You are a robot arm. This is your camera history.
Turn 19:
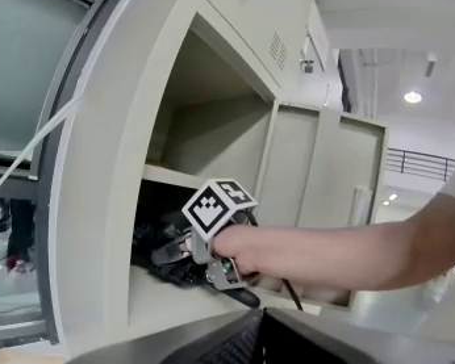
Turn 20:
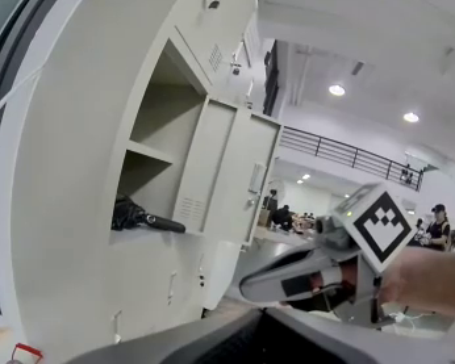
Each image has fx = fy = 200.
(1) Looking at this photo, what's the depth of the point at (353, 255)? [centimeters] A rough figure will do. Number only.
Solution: 15
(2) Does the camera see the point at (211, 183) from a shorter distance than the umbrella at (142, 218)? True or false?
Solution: False
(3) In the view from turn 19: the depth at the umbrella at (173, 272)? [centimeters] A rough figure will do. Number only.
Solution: 32
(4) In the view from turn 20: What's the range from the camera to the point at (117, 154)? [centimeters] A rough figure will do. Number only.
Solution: 34
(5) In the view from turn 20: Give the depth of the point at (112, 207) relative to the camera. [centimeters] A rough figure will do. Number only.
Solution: 35
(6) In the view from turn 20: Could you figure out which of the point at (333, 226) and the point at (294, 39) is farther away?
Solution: point at (294, 39)
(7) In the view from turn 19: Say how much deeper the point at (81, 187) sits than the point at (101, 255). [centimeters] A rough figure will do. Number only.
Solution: 4
